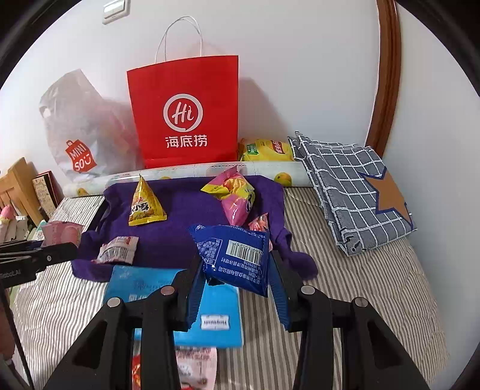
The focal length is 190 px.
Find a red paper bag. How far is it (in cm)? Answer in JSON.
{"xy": [184, 102], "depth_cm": 31.0}
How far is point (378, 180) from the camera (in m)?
0.36
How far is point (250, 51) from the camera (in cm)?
33.3
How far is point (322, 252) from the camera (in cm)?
27.5
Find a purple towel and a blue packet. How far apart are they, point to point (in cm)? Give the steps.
Purple towel: pixel (165, 243), depth ≈ 28.0 cm
Blue packet: pixel (234, 253), depth ≈ 10.5 cm
Difference in the image plane ≈ 11.7 cm
Depth difference = 28.0 - 10.5 = 17.5 cm
Distance = √(difference in the image plane² + depth difference²) = √(11.7² + 17.5²) = 21.1 cm
